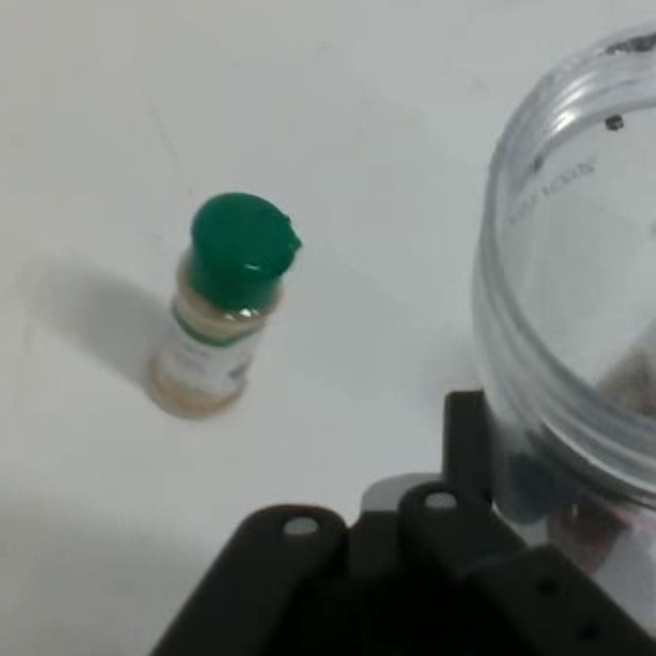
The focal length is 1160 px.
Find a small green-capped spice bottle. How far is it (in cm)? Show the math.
Position in the image: (244, 242)
Edge pixels: (176, 289), (262, 323)
Size in pixels = sqrt((262 - 176)^2 + (323 - 289)^2) = 92 px
True size: about 3.2 cm
Distance = focal length * true size / size in pixels = 1160 * 3.2 / 92 = 40.3 cm
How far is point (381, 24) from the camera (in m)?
0.631
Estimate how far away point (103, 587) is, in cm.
42.1
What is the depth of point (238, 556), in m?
0.134
